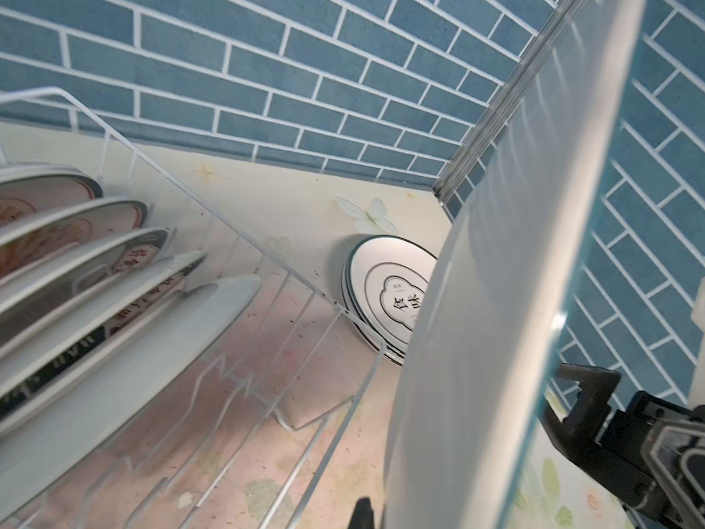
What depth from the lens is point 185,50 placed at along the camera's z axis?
465mm

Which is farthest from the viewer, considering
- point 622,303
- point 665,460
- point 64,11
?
point 622,303

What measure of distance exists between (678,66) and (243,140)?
0.627 meters

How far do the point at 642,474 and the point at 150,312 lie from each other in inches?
11.42

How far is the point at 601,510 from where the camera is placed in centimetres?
43.1

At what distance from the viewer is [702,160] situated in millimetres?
457

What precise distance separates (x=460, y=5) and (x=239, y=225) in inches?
16.96

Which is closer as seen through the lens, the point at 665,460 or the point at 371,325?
the point at 665,460

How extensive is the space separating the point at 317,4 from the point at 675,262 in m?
0.582

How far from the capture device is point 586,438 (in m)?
0.220

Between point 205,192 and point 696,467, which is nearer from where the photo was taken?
point 696,467

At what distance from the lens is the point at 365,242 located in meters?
0.483

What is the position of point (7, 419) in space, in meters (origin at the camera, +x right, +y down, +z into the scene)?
(-0.151, 0.064, 0.163)

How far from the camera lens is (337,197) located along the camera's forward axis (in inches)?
23.67

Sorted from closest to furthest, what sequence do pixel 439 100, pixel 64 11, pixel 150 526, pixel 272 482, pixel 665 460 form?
1. pixel 665 460
2. pixel 150 526
3. pixel 272 482
4. pixel 64 11
5. pixel 439 100

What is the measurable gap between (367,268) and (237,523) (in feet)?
0.950

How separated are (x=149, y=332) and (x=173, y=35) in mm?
390

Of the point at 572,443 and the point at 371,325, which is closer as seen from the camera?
the point at 572,443

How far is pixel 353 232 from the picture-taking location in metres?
0.563

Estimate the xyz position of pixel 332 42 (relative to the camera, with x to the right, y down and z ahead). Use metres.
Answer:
(-0.024, -0.274, 0.516)

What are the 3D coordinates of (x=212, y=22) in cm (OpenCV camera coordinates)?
(-15.6, -25.3, 45.3)

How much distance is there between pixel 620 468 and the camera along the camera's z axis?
193 mm

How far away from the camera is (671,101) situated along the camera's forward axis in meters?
0.491
